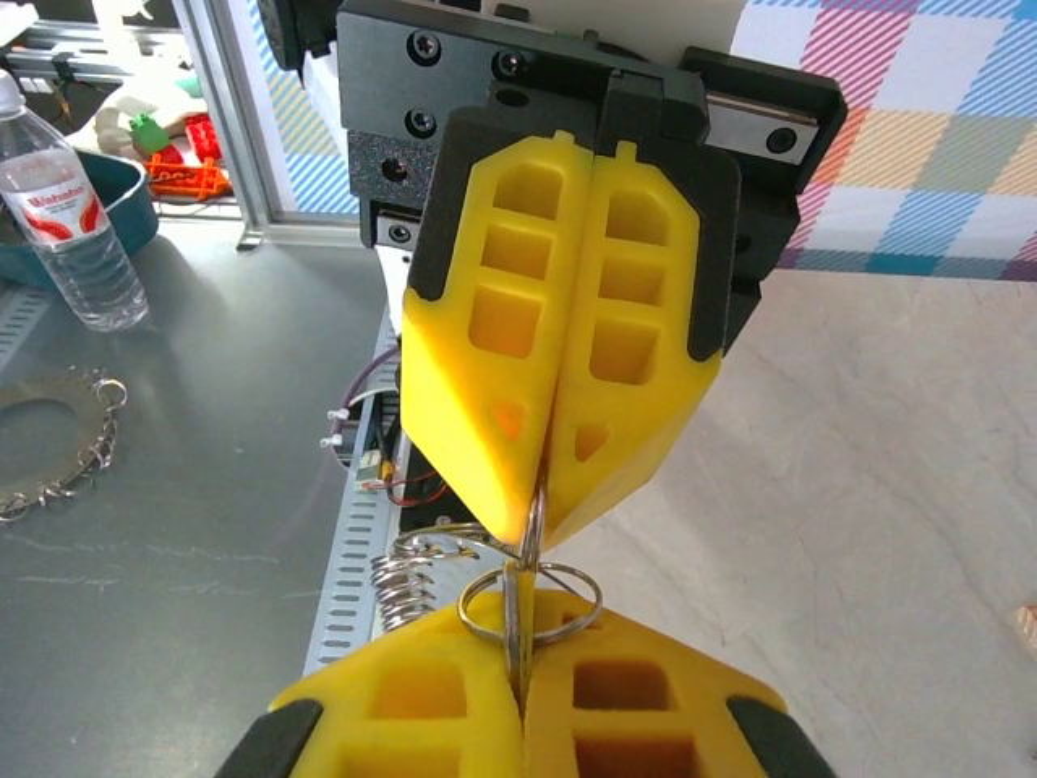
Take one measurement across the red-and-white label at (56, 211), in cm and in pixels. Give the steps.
True size ≈ 4.4 cm
Opposite edges: (51, 187), (63, 241)
Size in pixels = √((63 − 51)² + (241 − 187)²) = 55 px
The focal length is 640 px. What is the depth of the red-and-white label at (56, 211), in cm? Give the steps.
Depth = focal length × true size ÷ size in pixels = 640 × 4.4 ÷ 55 = 51.2 cm
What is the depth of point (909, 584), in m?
0.480
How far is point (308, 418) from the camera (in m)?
0.558
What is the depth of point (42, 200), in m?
0.502
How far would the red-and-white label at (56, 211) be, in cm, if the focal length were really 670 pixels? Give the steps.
Depth = focal length × true size ÷ size in pixels = 670 × 4.4 ÷ 55 = 53.6 cm
